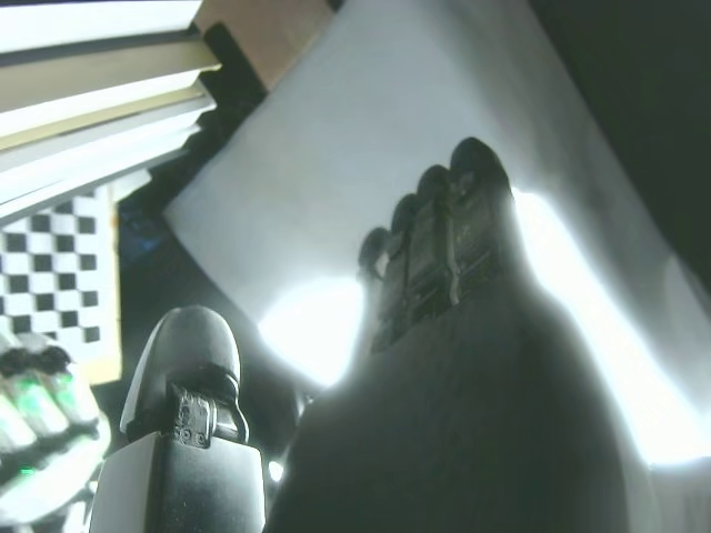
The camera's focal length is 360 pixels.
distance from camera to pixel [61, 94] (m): 0.163
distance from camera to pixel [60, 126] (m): 0.182
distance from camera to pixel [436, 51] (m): 0.278
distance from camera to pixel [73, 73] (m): 0.169
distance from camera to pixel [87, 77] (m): 0.173
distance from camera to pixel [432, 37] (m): 0.274
